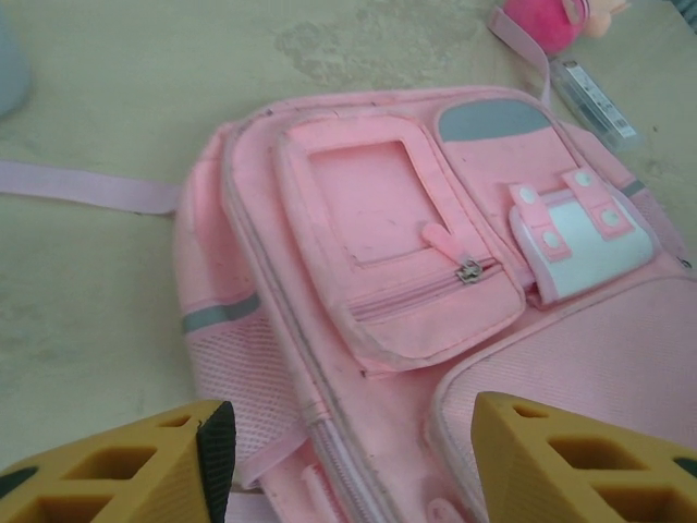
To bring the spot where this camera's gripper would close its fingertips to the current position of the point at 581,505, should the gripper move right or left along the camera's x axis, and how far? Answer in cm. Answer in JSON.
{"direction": "right", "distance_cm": 2.8}

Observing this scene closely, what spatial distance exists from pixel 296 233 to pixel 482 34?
411 mm

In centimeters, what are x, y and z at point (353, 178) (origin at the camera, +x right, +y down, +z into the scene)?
(0.5, -4.9, 25.2)

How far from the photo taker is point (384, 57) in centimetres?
42.6

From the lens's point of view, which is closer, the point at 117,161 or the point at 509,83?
the point at 117,161

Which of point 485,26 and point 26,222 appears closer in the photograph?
point 26,222

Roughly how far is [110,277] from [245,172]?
11.6cm

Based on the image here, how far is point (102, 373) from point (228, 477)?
19.2 cm

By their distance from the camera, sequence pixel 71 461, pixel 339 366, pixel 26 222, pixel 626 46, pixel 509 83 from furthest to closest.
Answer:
pixel 626 46, pixel 509 83, pixel 26 222, pixel 339 366, pixel 71 461

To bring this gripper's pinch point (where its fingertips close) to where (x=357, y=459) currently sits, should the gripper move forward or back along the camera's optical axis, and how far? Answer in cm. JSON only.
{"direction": "forward", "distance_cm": 8.7}

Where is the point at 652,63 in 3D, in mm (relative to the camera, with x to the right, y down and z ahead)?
(419, -268, 574)

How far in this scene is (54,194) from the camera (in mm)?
279

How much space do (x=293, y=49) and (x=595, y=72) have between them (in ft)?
1.26

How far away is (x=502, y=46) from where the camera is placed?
492mm

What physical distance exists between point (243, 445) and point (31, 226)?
19.9 cm

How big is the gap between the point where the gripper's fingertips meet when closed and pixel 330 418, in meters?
0.10

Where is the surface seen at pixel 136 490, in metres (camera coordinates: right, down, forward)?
(-0.029, 0.032, 0.059)

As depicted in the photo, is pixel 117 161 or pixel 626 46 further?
pixel 626 46

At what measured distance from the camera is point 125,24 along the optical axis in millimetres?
345

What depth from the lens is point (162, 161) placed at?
31.0cm

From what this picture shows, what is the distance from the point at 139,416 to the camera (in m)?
0.24

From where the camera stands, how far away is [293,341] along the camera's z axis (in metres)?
0.20

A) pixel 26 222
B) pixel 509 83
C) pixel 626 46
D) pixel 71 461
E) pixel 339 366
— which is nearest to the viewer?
pixel 71 461

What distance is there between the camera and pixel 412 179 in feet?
0.87

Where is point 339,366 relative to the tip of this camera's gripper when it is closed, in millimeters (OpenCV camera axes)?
(-4, 14, 105)

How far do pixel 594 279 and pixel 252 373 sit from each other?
20.9 centimetres

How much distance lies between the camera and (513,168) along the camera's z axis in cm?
29.4
